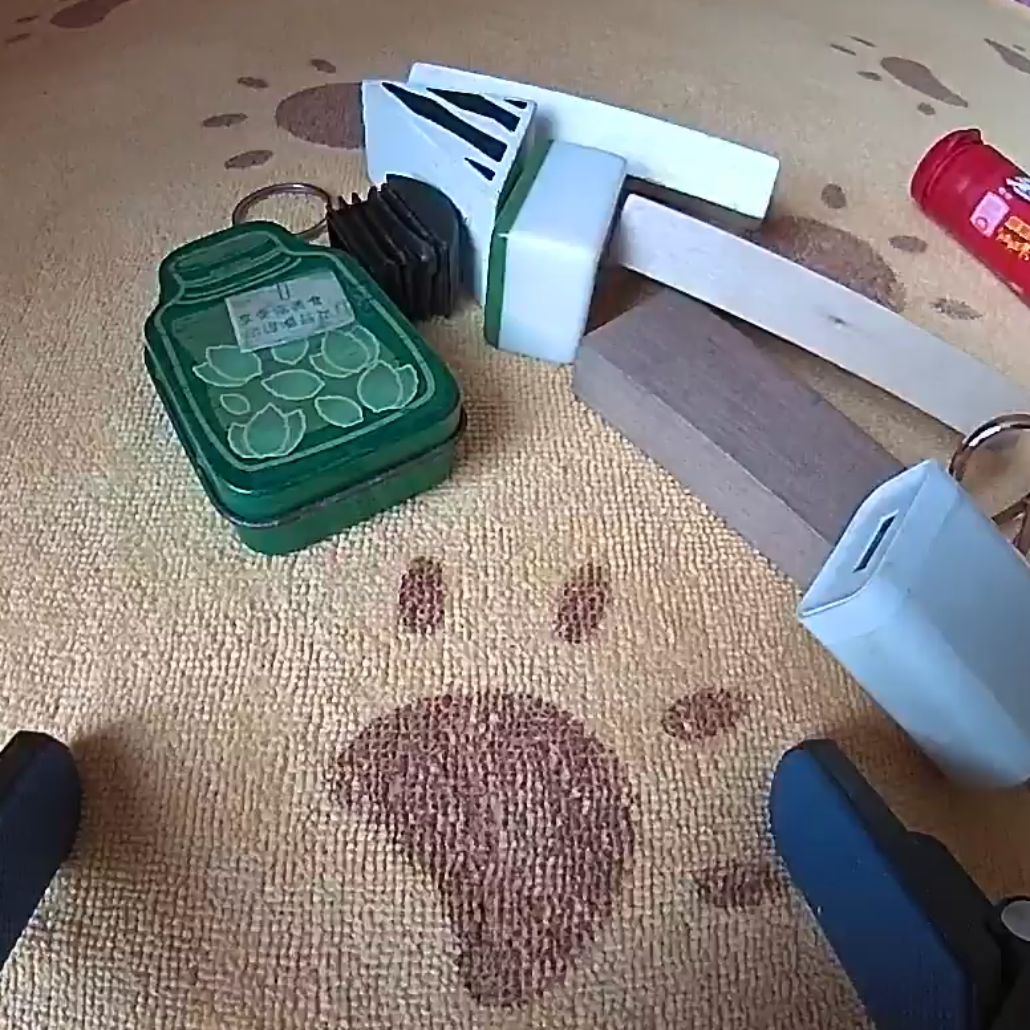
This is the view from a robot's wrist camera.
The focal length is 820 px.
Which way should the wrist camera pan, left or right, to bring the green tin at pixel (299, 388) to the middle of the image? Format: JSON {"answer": "left"}
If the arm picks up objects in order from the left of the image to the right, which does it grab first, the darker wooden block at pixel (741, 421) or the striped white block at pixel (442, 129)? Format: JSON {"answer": "the striped white block"}
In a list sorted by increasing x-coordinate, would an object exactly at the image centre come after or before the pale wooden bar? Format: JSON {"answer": "before"}
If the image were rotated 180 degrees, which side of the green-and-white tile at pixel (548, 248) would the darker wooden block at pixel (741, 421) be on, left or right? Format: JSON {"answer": "left"}
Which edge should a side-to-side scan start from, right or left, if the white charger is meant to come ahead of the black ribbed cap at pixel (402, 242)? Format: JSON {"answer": "right"}
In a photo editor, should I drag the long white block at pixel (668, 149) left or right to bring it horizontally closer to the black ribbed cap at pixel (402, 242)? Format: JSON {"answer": "left"}
